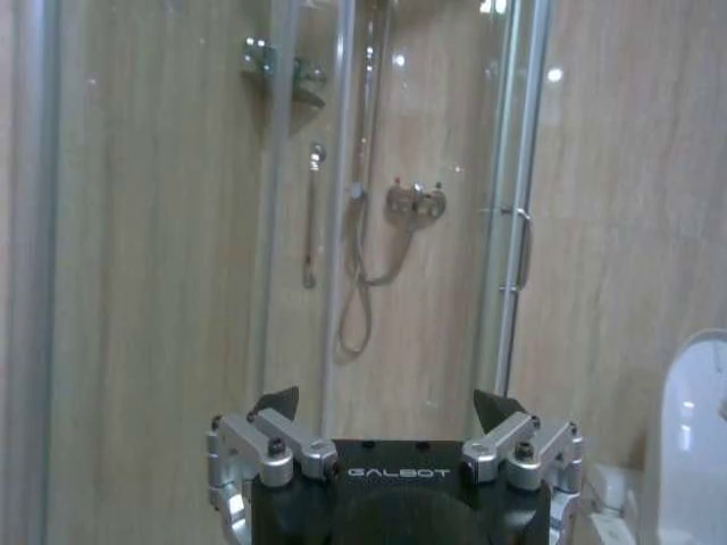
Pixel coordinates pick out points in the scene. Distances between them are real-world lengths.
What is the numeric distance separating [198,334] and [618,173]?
1.363 m

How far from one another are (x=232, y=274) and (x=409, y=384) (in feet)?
2.122

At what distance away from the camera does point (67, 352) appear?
0.630 metres

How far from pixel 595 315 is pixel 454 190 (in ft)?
1.817

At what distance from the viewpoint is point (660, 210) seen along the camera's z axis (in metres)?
1.206

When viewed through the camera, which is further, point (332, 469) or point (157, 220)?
point (157, 220)

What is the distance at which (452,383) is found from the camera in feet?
4.113

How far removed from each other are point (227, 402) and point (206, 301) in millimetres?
305

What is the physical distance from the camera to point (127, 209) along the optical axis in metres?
0.750

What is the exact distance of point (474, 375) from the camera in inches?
48.71

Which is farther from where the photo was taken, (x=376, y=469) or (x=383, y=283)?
(x=383, y=283)

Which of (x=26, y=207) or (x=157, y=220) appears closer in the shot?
(x=26, y=207)

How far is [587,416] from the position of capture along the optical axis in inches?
47.72

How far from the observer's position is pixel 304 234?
20.25 inches

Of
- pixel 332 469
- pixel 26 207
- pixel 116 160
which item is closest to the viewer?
pixel 332 469

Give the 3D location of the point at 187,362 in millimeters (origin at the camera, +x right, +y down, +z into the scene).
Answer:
(-484, 172, 991)

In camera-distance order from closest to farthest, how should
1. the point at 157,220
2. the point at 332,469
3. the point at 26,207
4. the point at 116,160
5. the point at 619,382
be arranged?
1. the point at 332,469
2. the point at 26,207
3. the point at 116,160
4. the point at 157,220
5. the point at 619,382

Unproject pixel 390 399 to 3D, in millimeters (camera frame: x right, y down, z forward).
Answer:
(74, 315, 1281)

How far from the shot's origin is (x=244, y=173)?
1.204m

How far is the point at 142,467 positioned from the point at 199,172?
55.3 cm

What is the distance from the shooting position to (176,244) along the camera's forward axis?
2.995 feet

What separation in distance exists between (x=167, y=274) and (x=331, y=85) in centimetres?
60.2

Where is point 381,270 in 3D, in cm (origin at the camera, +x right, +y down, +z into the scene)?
(4.2, -1.7, 127.8)
